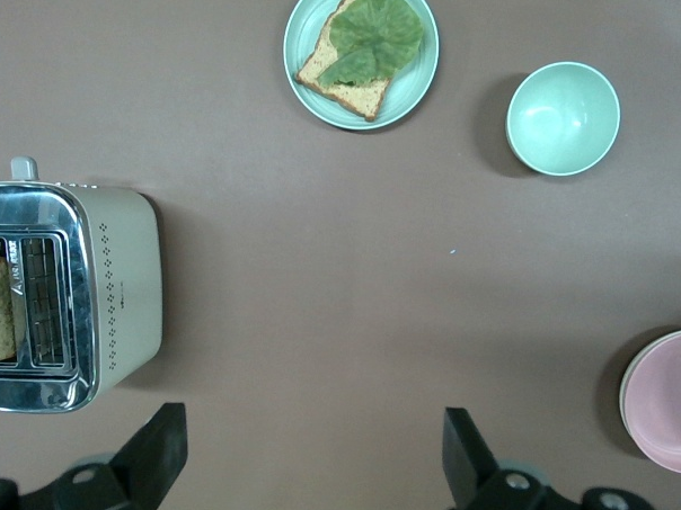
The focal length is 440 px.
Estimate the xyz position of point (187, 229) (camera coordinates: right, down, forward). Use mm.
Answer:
(-216, -36, 618)

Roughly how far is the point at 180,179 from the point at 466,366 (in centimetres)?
48.1

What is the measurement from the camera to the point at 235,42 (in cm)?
59.2

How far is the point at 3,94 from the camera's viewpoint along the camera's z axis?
61.1 cm

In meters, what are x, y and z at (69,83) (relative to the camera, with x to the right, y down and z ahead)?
(-0.375, -0.237, 0.606)

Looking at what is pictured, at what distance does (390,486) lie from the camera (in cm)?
64.0

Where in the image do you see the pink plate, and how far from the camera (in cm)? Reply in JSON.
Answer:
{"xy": [668, 401], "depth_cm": 58.9}

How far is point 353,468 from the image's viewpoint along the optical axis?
2.101ft

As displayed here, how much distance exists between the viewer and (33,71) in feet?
1.991

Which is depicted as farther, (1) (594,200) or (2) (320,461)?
(2) (320,461)

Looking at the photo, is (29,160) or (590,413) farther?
(590,413)

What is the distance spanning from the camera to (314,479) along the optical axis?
64.5cm

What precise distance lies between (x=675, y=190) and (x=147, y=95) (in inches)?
28.73

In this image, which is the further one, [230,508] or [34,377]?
[230,508]

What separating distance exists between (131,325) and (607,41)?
2.316ft

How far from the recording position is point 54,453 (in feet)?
2.165

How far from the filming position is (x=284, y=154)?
60.3 centimetres

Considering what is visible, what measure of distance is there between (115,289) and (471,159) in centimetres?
47.5
